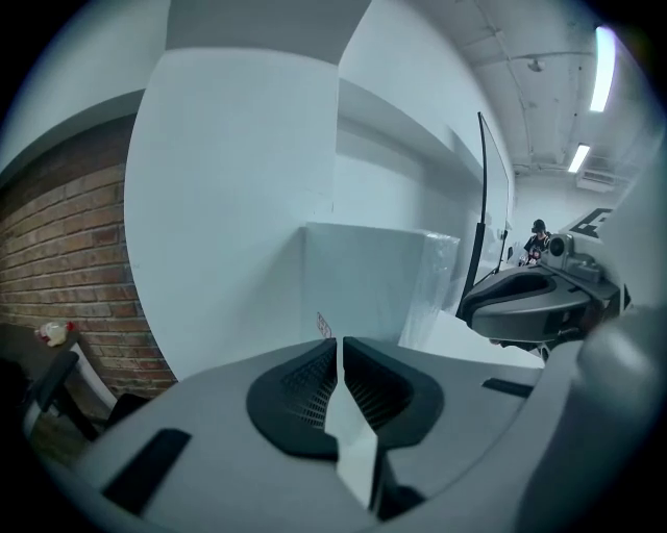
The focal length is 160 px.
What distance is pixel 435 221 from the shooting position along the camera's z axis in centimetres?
83.5

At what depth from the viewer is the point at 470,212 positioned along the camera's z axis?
1.112m

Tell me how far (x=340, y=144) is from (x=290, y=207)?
0.374 metres

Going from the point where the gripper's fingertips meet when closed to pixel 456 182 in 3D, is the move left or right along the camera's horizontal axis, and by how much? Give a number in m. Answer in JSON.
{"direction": "right", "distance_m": 0.879}

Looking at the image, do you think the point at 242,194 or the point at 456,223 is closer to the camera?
the point at 242,194

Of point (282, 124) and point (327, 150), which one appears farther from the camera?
point (327, 150)

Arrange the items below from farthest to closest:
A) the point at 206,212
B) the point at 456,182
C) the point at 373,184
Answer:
the point at 456,182 → the point at 373,184 → the point at 206,212

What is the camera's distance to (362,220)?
22.89 inches

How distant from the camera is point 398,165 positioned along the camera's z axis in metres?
0.602

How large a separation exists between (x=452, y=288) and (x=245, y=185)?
1659mm

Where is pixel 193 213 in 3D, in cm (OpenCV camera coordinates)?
(-22.9, -8.0, 20.0)

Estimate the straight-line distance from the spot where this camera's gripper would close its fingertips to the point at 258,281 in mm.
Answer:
225

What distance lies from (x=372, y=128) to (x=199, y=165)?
60.8cm

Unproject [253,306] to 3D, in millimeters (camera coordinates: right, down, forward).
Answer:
(-156, 86, 282)

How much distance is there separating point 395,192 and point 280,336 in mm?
687

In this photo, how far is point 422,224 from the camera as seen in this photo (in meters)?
0.779

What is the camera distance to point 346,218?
54.6 centimetres

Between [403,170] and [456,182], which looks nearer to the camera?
[403,170]

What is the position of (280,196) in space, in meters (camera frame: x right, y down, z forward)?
(-0.095, -0.119, 0.261)

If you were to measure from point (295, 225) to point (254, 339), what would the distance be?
254 millimetres

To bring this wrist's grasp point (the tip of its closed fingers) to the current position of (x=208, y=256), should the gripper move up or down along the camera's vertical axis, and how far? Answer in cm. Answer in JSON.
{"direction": "up", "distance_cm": 6.4}

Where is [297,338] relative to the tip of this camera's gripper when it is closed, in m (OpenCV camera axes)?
(-0.094, 0.128, 0.235)

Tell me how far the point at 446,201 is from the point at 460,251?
0.534 meters

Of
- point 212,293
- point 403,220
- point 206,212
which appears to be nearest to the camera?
point 206,212

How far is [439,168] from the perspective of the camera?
749 mm

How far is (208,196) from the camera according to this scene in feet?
0.675

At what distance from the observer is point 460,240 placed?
42.66 inches
